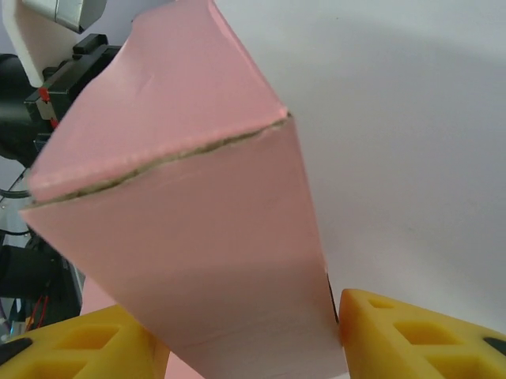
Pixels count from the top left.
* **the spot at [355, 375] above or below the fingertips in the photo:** below
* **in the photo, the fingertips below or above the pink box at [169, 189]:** below
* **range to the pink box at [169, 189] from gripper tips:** 6.0cm
